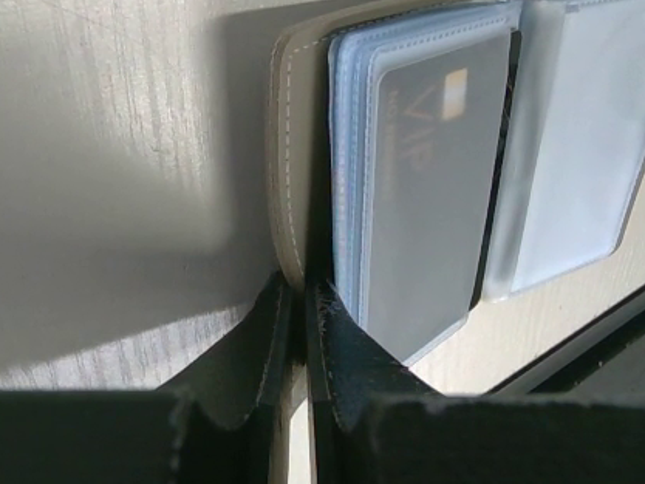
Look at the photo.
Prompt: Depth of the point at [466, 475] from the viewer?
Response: 32 mm from the camera.

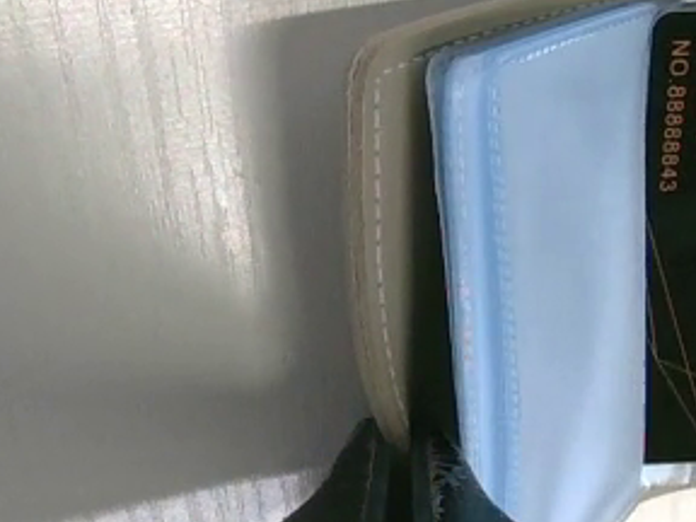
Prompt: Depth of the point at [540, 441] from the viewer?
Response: 152 mm from the camera.

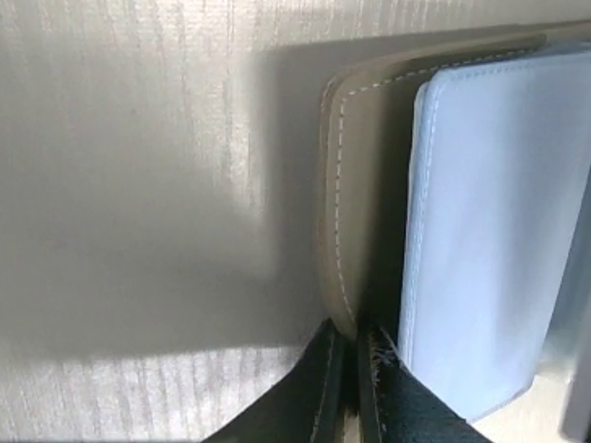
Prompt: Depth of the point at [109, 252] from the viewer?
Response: 124 mm from the camera.

